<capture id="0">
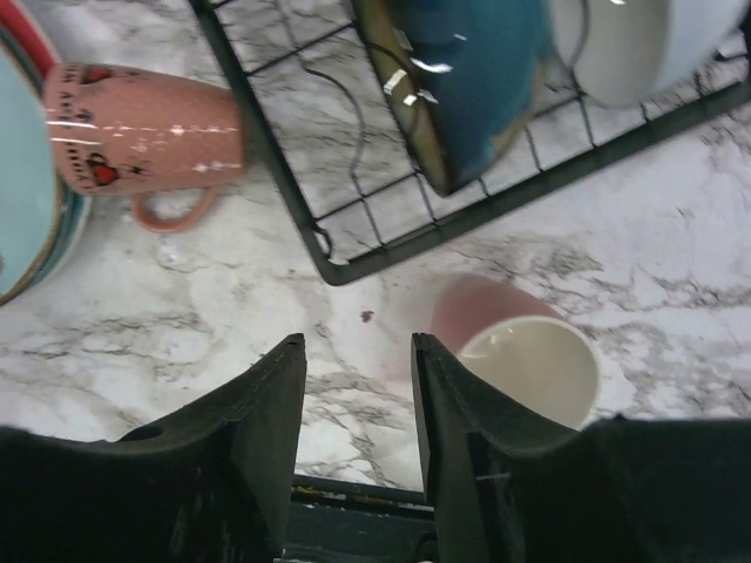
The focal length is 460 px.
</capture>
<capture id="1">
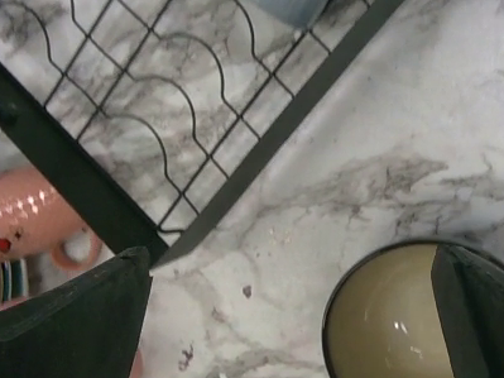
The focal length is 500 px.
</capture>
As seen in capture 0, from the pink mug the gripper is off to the right.
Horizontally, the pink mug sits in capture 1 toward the left.
